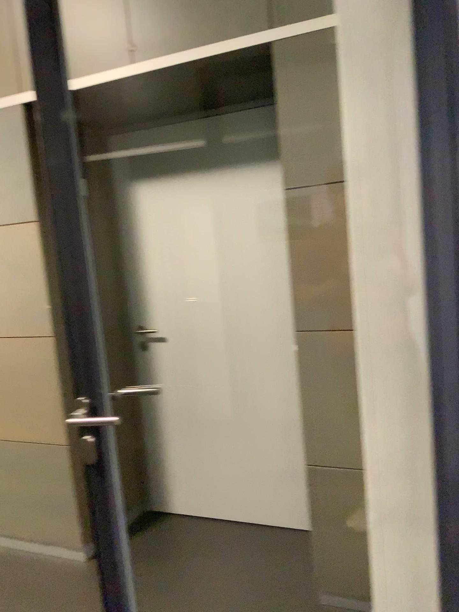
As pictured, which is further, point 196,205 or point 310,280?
point 196,205

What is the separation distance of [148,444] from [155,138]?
1.58 meters

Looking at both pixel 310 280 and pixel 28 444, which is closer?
pixel 310 280

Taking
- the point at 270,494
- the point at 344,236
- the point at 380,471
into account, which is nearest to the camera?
the point at 380,471

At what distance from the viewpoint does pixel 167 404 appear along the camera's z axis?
266 centimetres

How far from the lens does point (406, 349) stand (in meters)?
1.14

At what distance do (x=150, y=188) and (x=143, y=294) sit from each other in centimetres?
53

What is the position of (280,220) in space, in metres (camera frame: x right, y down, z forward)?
(0.22, -0.38, 2.31)

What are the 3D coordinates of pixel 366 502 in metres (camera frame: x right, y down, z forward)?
(0.47, 0.69, 1.76)

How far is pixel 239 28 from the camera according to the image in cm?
176

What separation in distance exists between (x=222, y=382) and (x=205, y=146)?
1137 mm

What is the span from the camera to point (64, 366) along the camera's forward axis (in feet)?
7.27

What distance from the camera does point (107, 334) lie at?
262 centimetres

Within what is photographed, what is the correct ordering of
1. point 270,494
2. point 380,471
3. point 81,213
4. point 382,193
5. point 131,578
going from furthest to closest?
point 270,494 → point 81,213 → point 131,578 → point 380,471 → point 382,193

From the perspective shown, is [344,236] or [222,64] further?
[222,64]

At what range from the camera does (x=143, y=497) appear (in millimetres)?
2773

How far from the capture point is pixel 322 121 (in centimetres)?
171

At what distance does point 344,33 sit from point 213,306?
154 cm

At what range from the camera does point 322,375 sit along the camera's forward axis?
1.82m

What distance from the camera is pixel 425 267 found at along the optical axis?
97cm

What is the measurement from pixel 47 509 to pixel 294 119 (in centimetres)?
205

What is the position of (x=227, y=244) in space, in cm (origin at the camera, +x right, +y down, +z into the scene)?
(-2, -29, 241)

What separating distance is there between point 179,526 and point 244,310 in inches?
45.7
